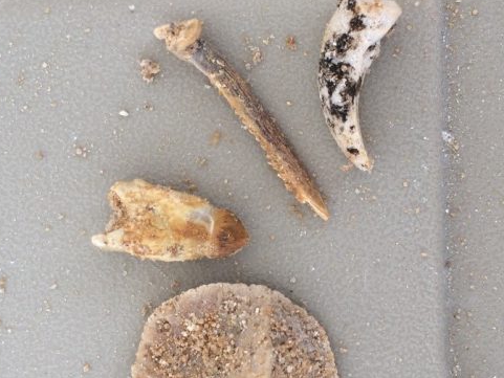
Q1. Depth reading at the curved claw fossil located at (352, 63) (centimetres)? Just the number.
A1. 17.1

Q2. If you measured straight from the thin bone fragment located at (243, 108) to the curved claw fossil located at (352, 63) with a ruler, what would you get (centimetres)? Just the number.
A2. 1.8

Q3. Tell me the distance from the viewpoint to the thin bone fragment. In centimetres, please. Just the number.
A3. 17.3

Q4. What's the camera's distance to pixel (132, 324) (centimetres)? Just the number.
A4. 18.2

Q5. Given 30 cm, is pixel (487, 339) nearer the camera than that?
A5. Yes

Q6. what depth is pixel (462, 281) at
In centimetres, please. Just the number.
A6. 18.1

